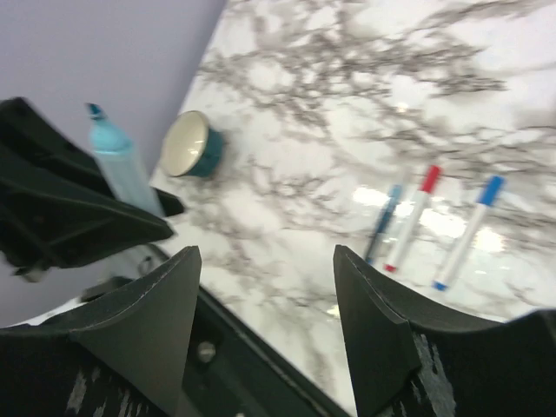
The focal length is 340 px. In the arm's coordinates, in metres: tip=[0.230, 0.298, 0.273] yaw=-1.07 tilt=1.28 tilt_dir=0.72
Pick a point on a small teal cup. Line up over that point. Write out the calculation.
Small teal cup: at (192, 148)
Spot straight below the gripper: (424, 296)
Gap right in the picture ≈ -0.313 m
Gap up in the picture ≈ 0.252 m
Picture right, in the arm's axes = (cos(yaw), sin(yaw)) = (cos(-1.07), sin(-1.07)) = (0.480, -0.877)
Picture up, in the arm's axes = (-sin(yaw), cos(yaw)) = (0.877, 0.480)
Move = gap right × picture right + gap up × picture up = -0.313 × (0.480, -0.877) + 0.252 × (0.877, 0.480) = (0.071, 0.395) m
Goal = tip + move = (0.230, 0.298) + (0.071, 0.395) = (0.301, 0.693) m
Length of the move = √(0.071² + 0.395²) = 0.401 m
Already lined up (within 0.02 m)? 0.401 ≥ 0.02, so no
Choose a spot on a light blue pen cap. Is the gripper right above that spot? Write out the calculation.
Light blue pen cap: at (489, 195)
Spot straight below the gripper: (424, 296)
Gap right in the picture ≈ 0.076 m
Gap up in the picture ≈ 0.088 m
Picture right, in the arm's axes = (cos(yaw), sin(yaw)) = (cos(-1.07), sin(-1.07)) = (0.480, -0.877)
Picture up, in the arm's axes = (-sin(yaw), cos(yaw)) = (0.877, 0.480)
Move = gap right × picture right + gap up × picture up = 0.076 × (0.480, -0.877) + 0.088 × (0.877, 0.480) = (0.114, -0.024) m
Goal = tip + move = (0.230, 0.298) + (0.114, -0.024) = (0.344, 0.274) m
Length of the move = √(0.114² + (-0.024)²) = 0.116 m
Lined up (within 0.02 m)? 0.116 ≥ 0.02, so no
